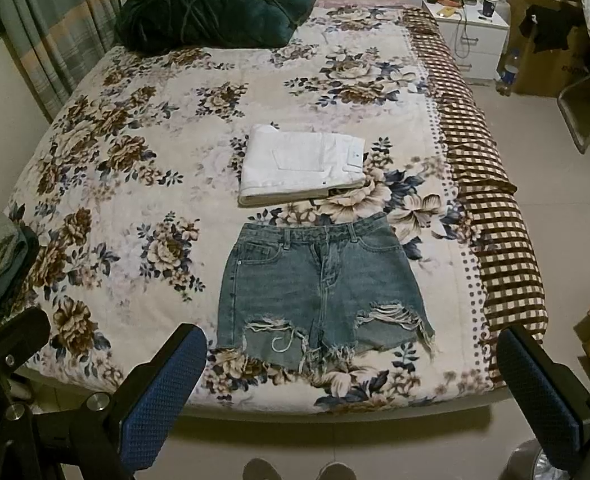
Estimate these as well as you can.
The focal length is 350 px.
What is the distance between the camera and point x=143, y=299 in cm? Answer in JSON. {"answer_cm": 80.9}
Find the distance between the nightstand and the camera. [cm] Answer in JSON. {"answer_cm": 145.1}
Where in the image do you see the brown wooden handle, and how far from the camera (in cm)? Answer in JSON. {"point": null, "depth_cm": null}
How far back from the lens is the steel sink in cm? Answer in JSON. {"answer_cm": null}
